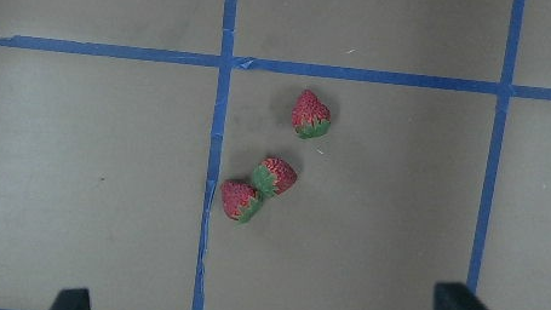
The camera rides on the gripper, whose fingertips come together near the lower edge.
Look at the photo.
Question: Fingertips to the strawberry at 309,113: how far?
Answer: 295 millimetres

